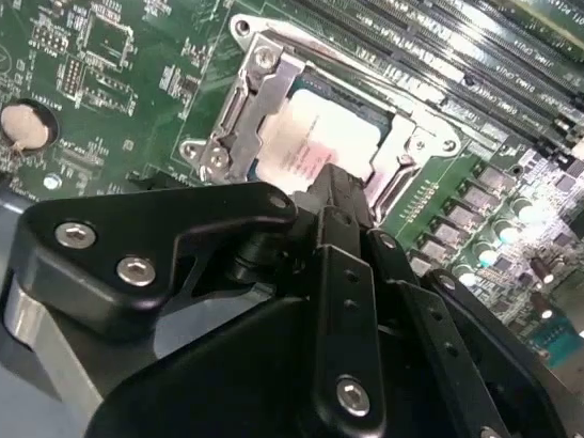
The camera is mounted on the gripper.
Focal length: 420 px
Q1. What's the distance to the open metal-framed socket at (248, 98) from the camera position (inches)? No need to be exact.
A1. Approx. 7 in

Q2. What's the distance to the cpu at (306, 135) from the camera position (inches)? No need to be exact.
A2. Approx. 7 in

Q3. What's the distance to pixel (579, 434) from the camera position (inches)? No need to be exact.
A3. Approx. 3 in

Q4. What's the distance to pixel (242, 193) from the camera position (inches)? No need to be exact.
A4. Approx. 4 in

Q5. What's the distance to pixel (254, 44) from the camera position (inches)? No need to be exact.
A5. Approx. 6 in

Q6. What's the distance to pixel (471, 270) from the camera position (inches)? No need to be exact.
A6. Approx. 8 in

